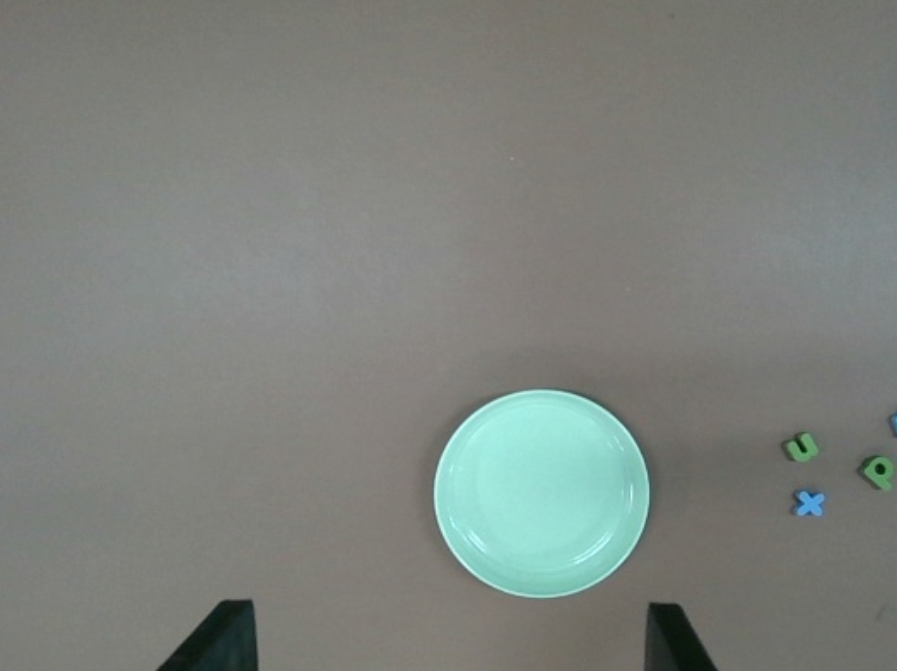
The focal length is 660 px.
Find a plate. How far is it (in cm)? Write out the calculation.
Position in the image: (542, 485)
Opposite edges: (434, 493), (648, 493)
Size in pixels = 648 − 434 = 214 px
True size ≈ 19.9 cm
Depth = focal length × true size ÷ size in pixels = 660 × 19.9 ÷ 214 = 61.4 cm
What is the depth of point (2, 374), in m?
0.636
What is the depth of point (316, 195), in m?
0.612
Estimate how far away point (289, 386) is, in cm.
63.4
